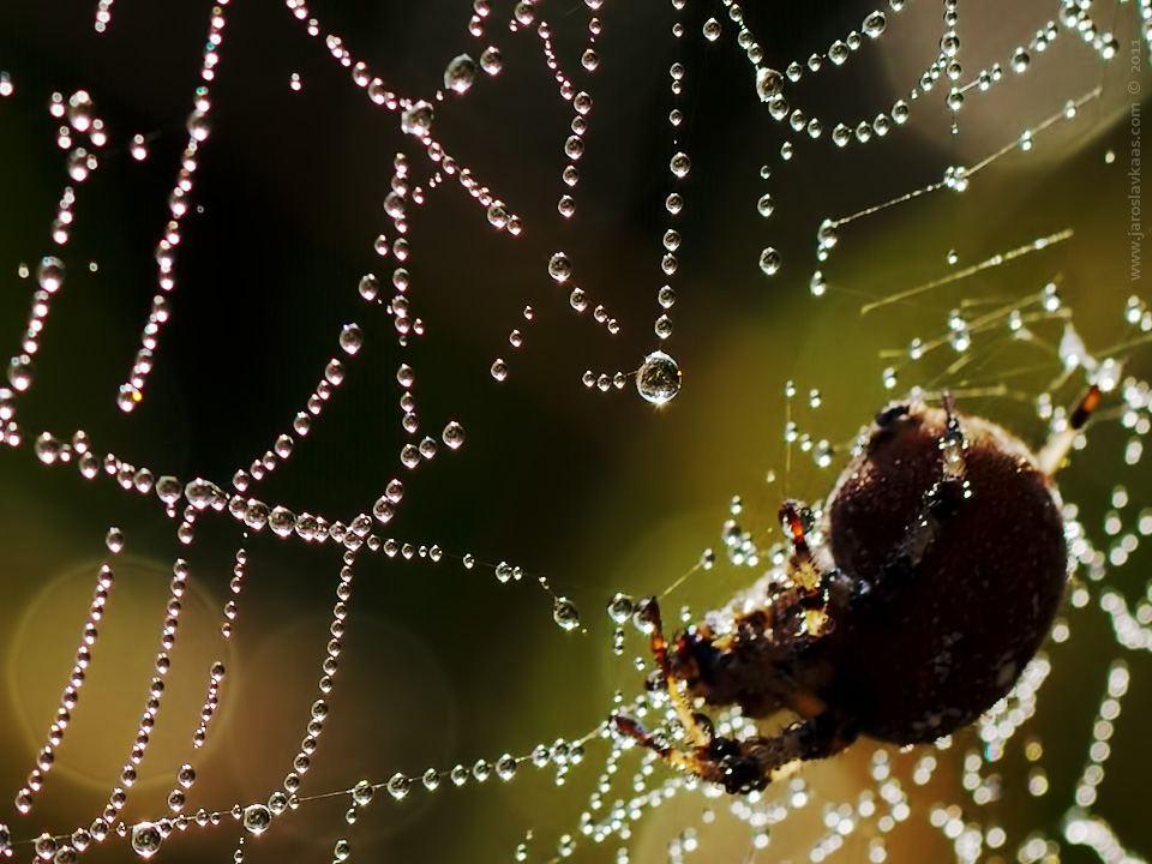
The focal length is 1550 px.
(1) To grasp the spider at pixel (880, 599), what opening width is needed?
Solution: 0.007 meters
(2) For this image, determine the depth of the spider at pixel (880, 599).
(A) 0.019 meters
(B) 0.041 meters
Solution: (B) 0.041 meters
(3) Figure out the length of the spider at pixel (880, 599).
Solution: 0.015 meters
